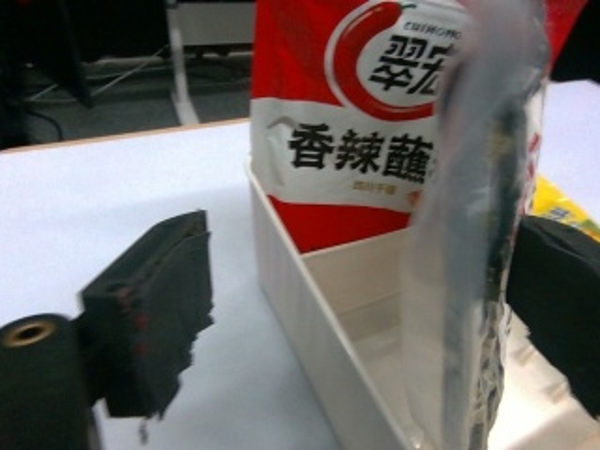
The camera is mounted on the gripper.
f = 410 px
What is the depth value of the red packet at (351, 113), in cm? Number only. 21.0
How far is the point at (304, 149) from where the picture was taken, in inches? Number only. 8.7
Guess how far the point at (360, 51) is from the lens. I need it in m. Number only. 0.188
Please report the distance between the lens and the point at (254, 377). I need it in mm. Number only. 224
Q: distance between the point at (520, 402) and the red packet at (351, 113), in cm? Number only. 18.2
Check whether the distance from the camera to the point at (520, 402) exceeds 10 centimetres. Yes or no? yes
